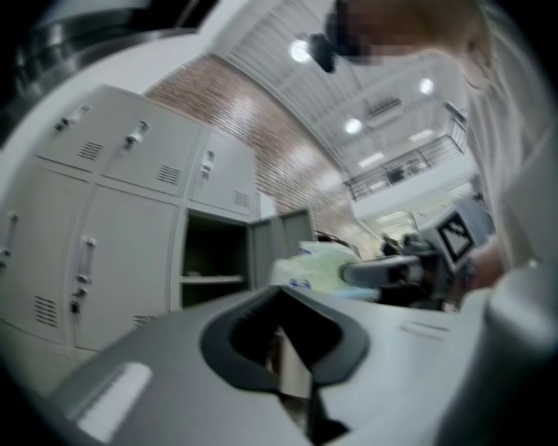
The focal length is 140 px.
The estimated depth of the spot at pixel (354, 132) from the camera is 3.725 m.
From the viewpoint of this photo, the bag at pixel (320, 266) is 0.183 m away.
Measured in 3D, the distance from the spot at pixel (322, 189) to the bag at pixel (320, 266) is 2.751 m.
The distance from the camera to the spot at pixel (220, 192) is 0.505 m.
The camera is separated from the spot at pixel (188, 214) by 0.408 m.
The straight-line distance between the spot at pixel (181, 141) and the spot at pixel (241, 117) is 1.521 m.
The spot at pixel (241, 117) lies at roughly 1.510 m from the camera.
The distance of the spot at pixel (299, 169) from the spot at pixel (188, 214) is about 2.059 m.
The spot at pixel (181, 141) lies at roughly 0.425 m from the camera.
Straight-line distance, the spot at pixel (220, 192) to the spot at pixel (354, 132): 5.075 m.
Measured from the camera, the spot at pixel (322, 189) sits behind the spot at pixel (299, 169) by 0.522 m.
